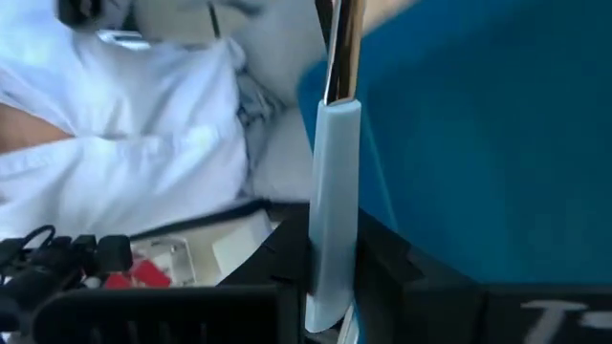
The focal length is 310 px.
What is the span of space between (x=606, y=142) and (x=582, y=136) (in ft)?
0.033

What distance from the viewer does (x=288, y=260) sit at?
0.221ft

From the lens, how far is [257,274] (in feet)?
0.202

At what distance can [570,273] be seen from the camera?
18.4 cm

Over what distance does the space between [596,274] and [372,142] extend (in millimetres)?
169

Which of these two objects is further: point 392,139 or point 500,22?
point 392,139

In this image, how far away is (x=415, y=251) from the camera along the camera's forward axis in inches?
2.86

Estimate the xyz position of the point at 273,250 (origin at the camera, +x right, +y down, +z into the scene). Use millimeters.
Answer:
(-7, 18, 72)

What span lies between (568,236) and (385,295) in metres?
0.180

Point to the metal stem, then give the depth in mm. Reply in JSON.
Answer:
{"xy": [341, 43], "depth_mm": 72}

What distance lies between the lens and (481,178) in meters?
0.214

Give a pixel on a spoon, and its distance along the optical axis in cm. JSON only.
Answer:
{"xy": [333, 182], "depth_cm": 7.7}

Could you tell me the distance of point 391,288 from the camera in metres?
0.064

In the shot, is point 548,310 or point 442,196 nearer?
point 548,310

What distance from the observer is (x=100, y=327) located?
3.4 centimetres

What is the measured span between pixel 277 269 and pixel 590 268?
207 millimetres

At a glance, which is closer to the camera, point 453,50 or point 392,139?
point 453,50

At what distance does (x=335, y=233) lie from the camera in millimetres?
79

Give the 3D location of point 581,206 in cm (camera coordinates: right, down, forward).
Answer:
(15.8, 2.0, 17.5)
